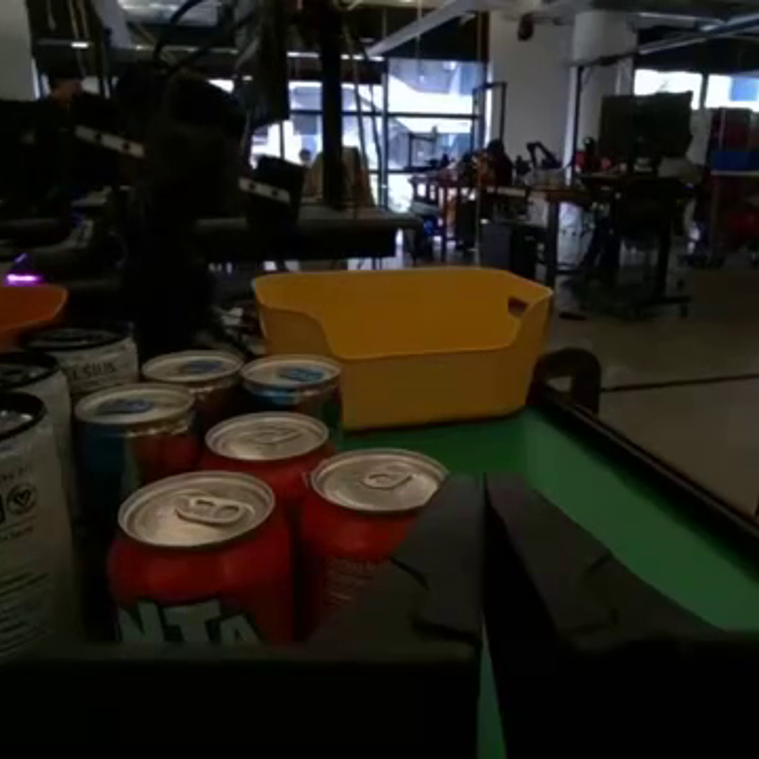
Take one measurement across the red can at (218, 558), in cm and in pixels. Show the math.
True span ≈ 6.1 cm
Endpoints: (108, 558), (292, 558)
Span in pixels = 292 - 108 = 184 px
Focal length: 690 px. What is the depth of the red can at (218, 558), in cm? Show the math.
Distance = focal length · true span / span in pixels = 690 · 6.1 / 184 = 22.9 cm
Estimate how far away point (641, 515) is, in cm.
47.6
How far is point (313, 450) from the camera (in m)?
0.293
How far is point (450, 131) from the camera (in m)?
5.447
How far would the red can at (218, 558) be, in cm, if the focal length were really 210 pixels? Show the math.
Distance = focal length · true span / span in pixels = 210 · 6.1 / 184 = 7.0 cm
